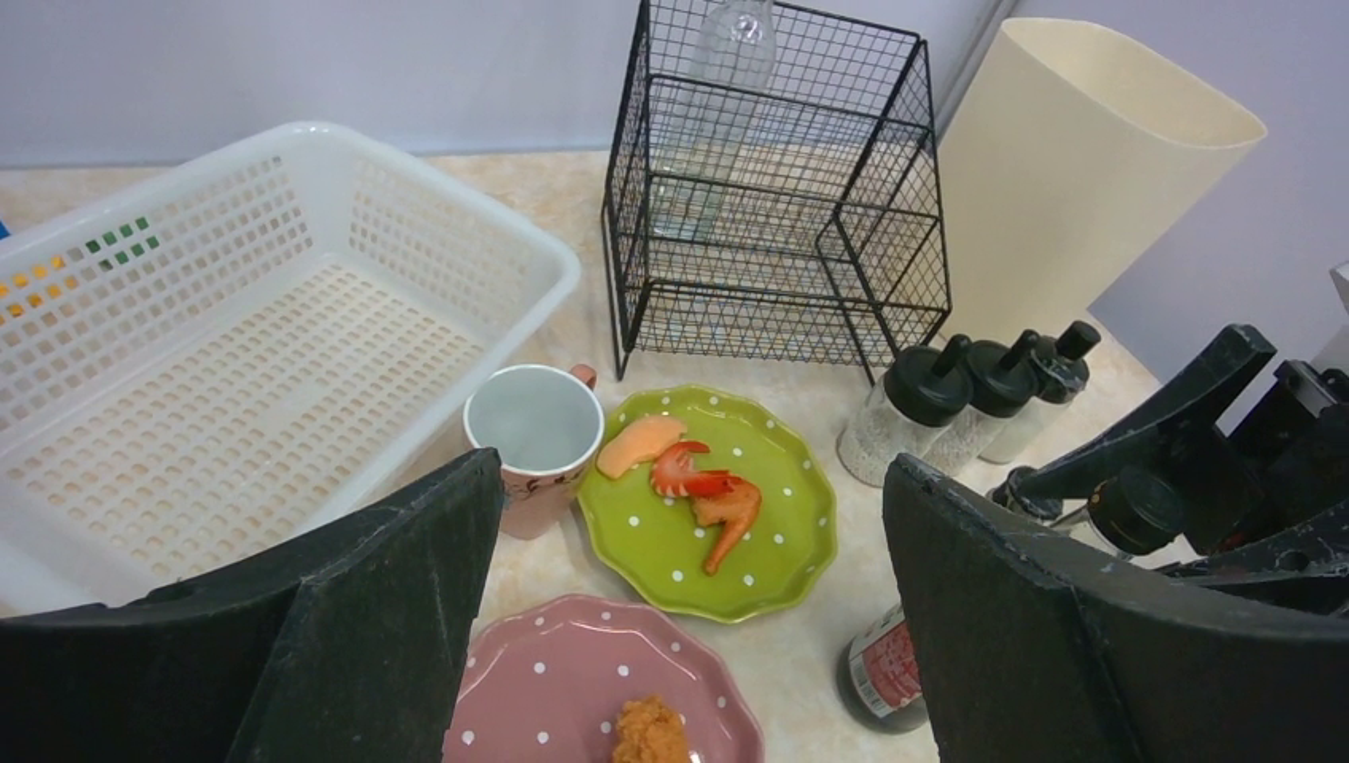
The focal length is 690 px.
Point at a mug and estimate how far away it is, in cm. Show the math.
Position in the image: (532, 412)
Edge pixels: (523, 366), (553, 523)
Size in the image = √((553 − 523)² + (523 − 366)²) = 160 px
Actual size ≈ 10.3 cm
Distance = focal length × actual size ÷ size in the image = 690 × 10.3 ÷ 160 = 44.4 cm
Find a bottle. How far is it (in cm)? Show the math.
Position in the image: (915, 404)
Edge pixels: (880, 380), (941, 433)
Size in the image = √((941 − 880)² + (433 − 380)²) = 81 px
Actual size ≈ 5.9 cm
Distance = focal length × actual size ÷ size in the image = 690 × 5.9 ÷ 81 = 50.3 cm
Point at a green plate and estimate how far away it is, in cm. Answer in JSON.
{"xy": [648, 539], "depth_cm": 47.8}
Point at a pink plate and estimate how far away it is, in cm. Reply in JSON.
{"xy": [587, 652], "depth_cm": 41.7}
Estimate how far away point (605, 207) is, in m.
0.702
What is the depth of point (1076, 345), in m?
0.537
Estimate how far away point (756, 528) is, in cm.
50.5
